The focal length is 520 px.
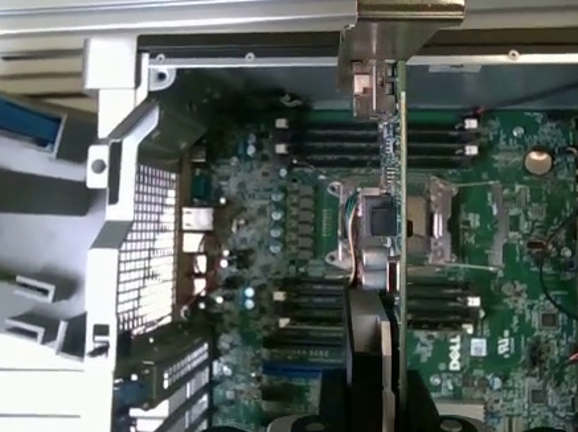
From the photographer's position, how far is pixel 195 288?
0.420 metres

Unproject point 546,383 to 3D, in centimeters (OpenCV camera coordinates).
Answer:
(19.6, 12.8, 38.4)

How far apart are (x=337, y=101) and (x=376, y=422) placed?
12.35 inches

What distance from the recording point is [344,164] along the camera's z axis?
0.415 metres

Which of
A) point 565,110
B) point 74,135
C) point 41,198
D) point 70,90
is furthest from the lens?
point 70,90

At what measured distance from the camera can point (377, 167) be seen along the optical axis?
0.410 meters

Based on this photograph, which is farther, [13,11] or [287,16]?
[13,11]

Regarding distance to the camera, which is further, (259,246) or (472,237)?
(259,246)

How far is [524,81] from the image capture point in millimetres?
306

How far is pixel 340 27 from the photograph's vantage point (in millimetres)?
439

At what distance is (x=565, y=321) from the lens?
15.12 inches

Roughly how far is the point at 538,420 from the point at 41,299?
406 mm

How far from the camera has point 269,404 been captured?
423 millimetres

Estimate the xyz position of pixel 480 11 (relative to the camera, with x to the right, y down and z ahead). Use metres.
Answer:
(0.162, -0.173, 0.419)

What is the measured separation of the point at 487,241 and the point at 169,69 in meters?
0.264

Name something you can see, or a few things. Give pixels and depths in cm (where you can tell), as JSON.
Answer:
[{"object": "motherboard", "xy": [504, 266], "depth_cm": 39.2}, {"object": "gpu", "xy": [390, 213]}, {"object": "CPU socket", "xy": [431, 226], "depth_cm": 40.0}]

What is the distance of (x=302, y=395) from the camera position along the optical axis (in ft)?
1.372

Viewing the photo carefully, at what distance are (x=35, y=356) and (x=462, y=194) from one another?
0.394 metres
